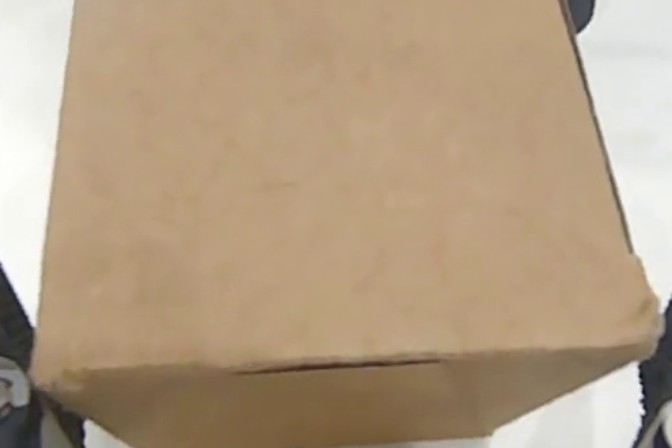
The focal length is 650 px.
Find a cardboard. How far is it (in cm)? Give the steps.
Location: (336, 209)
Opposite edges: (59, 136), (616, 200)
Apparent size = sqrt((616 - 59)^2 + (200 - 136)^2) = 561 px
Physical size ≈ 8.1 cm
Depth = focal length * physical size / apparent size = 650 * 8.1 / 561 = 9.4 cm
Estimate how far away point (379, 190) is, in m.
0.093
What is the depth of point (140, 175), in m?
0.086
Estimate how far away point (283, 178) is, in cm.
9.0
